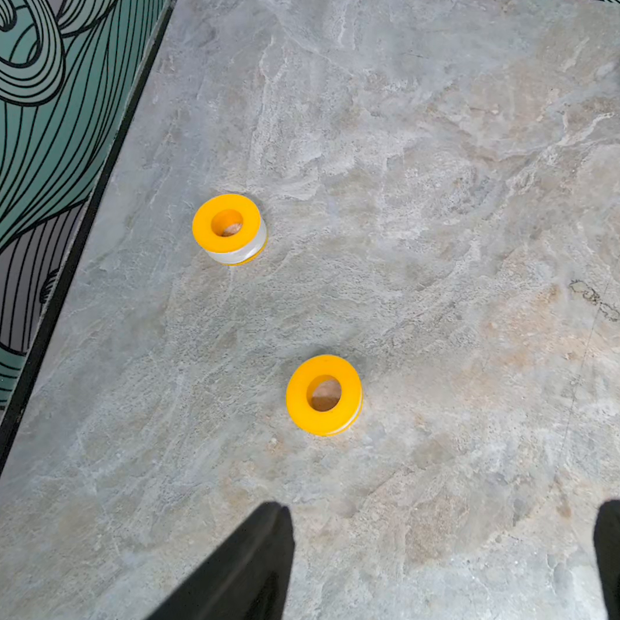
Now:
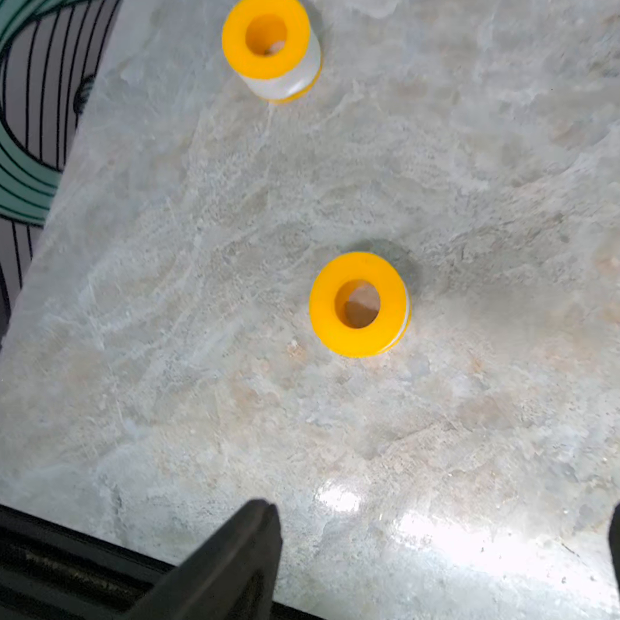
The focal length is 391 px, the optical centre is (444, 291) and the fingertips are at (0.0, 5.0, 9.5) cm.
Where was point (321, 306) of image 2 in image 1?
[296, 402]
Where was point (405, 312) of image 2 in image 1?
[360, 391]
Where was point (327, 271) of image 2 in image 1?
[297, 374]
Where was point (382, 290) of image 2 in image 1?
[341, 378]
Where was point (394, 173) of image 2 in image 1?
[333, 297]
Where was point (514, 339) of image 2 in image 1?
[441, 393]
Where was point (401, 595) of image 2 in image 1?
out of view
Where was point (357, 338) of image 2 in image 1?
[328, 418]
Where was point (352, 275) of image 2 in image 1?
[317, 373]
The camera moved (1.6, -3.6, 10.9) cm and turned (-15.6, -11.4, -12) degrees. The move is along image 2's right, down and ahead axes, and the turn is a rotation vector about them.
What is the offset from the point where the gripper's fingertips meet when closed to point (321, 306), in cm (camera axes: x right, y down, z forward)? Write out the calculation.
In image 1: (296, 402)
Lens distortion: small
Without the rotation = (296, 402) rotated by (15.6, 11.4, 12) degrees = (375, 268)
Parallax in x = 375 - 321 = 54 px
Pixels from centre = 375 - 444 = -69 px
Depth = (focal length * move right - pixels from centre * move ahead) / parallax = (391 * 1.6 - (-69) * 10.9) / 54 = (625.6 - (-752.1)) / 54 = 1377.7 / 54 = 25.5 cm
Right of the camera = (x - centre x) * depth / focal length = (321 - 444) * 25.5 / 391 = -8.0 cm
Down from the camera = (y - centre y) * depth / focal length = (306 - 291) * 25.5 / 391 = 1.0 cm
Offset = (right, down, depth) - fingertips = (-8.0, 1.0, 25.5) - (0.0, 5.0, 9.5) = (-8.0, -4.0, 16.0) cm
Would the fingertips close on that exact spot? no
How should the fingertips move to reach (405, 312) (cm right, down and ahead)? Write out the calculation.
In image 1: (360, 391)
Lens distortion: small, but non-square pixels can throw off triangulation
Depth ≈ 24.7 cm
Right of the camera = (x - centre x) * depth / focal length = (405 - 444) * 24.7 / 391 = -2.5 cm
Down from the camera = (y - centre y) * depth / focal length = (312 - 291) * 24.7 / 391 = 1.3 cm
Offset = (right, down, depth) - fingertips = (-2.5, 1.3, 24.7) - (0.0, 5.0, 9.5) = (-2.5, -3.7, 15.2) cm
Would the fingertips close on that exact spot? no
